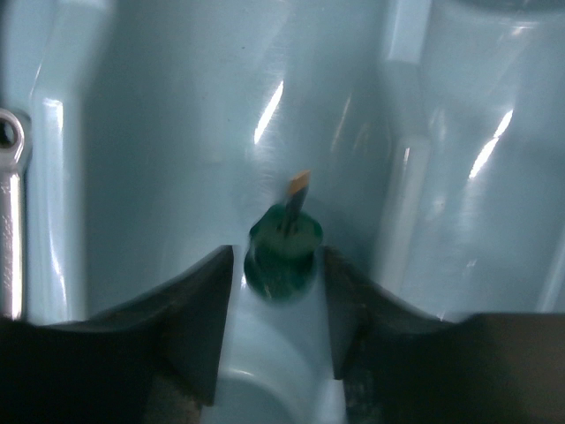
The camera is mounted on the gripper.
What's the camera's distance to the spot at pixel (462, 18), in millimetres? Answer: 173 millimetres.
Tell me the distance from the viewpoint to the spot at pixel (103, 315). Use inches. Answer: 3.0 inches.
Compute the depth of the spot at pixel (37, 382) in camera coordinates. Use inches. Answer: 1.6 inches.
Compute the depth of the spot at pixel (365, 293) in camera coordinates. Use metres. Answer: 0.091 metres.
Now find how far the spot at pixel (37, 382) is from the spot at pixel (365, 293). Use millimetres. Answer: 71 millimetres.
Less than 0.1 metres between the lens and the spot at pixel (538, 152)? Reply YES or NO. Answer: NO.
